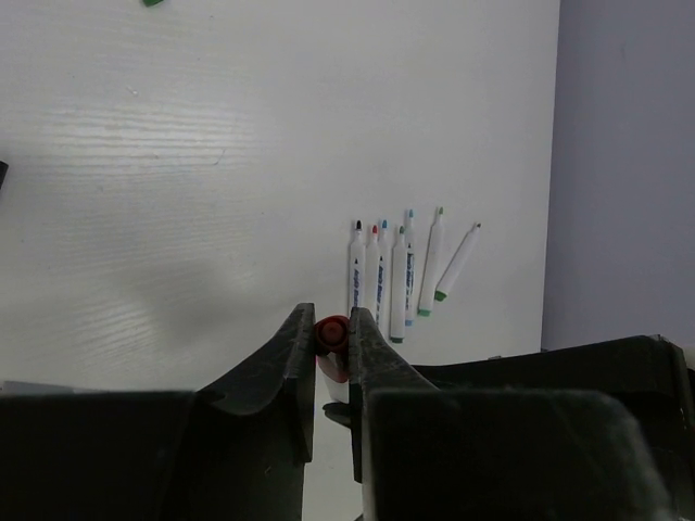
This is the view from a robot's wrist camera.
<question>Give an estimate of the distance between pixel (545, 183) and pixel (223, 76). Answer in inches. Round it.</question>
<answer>21 inches</answer>
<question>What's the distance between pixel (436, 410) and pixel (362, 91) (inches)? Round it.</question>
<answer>13 inches</answer>
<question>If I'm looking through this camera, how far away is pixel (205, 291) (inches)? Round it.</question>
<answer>10 inches</answer>
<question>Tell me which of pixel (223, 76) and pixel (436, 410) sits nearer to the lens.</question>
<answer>Pixel (436, 410)</answer>
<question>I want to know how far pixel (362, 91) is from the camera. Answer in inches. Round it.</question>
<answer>13 inches</answer>
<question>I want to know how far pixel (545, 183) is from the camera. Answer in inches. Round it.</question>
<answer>25 inches</answer>
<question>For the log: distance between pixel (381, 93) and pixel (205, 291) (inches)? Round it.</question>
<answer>9 inches</answer>
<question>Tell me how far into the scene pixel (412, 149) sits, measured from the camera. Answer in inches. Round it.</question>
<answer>15 inches</answer>
